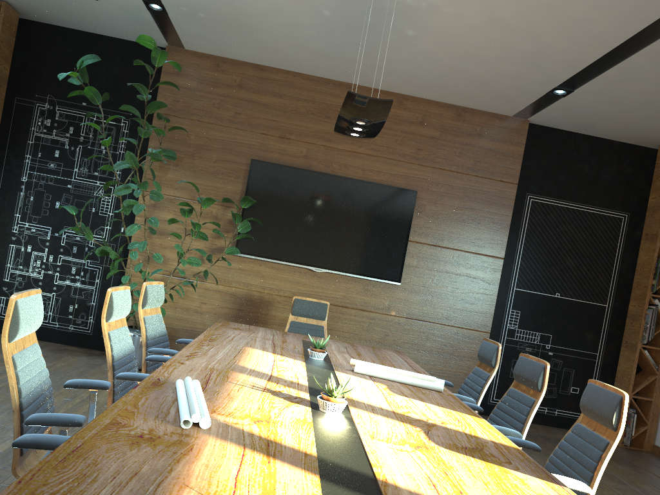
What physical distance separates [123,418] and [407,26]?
4.32 meters

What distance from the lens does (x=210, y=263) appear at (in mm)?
6732

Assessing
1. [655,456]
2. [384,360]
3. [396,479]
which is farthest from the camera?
[655,456]

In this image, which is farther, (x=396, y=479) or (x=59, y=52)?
(x=59, y=52)

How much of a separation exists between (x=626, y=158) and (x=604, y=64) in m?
2.51

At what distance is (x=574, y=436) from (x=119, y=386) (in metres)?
2.62

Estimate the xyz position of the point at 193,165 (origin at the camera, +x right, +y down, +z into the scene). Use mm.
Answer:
(-1627, -1282, 6785)

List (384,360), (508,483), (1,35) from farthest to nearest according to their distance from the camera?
(1,35) > (384,360) > (508,483)

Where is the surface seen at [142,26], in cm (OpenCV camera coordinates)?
(-206, -272, 628)

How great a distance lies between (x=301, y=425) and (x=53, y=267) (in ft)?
18.0

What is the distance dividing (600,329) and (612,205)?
157 cm

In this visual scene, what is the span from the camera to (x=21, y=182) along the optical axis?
675 centimetres

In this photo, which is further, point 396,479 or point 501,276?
point 501,276

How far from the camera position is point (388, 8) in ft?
15.8

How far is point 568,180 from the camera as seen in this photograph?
7191mm

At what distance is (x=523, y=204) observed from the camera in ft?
23.5

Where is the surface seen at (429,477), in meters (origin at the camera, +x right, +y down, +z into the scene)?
(0.35, 0.72, 2.02)

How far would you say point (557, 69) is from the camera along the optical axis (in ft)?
17.8

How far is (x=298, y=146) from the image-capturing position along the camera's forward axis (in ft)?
22.5

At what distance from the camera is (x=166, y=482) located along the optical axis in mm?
1583

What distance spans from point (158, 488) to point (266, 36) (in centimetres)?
533

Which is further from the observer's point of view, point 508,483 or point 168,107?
point 168,107

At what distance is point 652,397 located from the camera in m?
6.84
